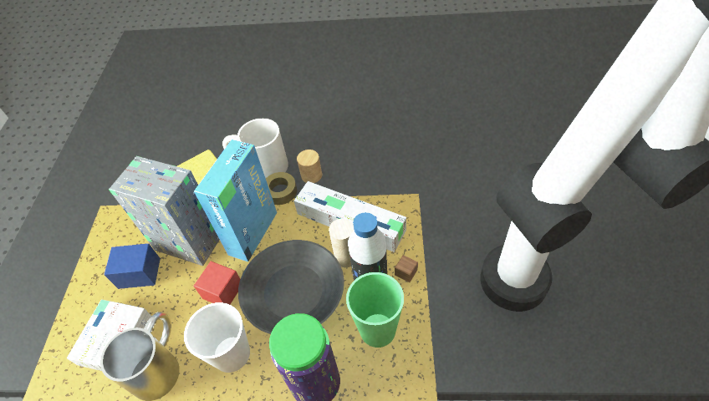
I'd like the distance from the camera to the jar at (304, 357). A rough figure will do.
509 mm
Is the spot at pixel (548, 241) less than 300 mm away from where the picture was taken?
no
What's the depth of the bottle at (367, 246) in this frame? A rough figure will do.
619 mm
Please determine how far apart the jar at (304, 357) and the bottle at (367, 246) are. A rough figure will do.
166 mm
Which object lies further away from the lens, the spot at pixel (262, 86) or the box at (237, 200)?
the spot at pixel (262, 86)
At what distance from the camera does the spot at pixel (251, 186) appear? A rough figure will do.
708 mm
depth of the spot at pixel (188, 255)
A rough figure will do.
748 mm
